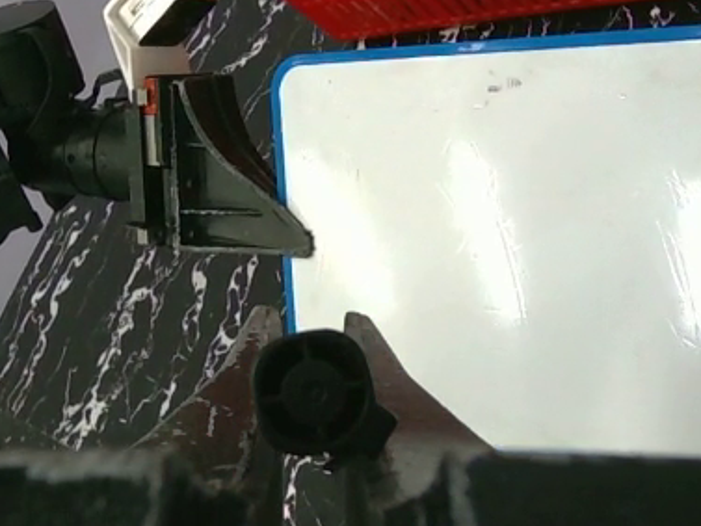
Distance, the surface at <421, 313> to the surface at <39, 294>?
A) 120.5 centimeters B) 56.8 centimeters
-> B) 56.8 centimeters
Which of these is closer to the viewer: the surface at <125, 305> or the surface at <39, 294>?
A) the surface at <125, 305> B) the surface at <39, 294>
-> A) the surface at <125, 305>
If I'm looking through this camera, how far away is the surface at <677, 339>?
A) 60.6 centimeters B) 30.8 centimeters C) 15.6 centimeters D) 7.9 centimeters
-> B) 30.8 centimeters
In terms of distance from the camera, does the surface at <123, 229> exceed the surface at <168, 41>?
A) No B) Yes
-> B) Yes
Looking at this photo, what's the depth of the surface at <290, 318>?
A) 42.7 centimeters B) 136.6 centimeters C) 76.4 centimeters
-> A) 42.7 centimeters
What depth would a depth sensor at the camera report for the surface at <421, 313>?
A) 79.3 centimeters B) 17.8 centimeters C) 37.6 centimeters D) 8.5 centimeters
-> C) 37.6 centimeters
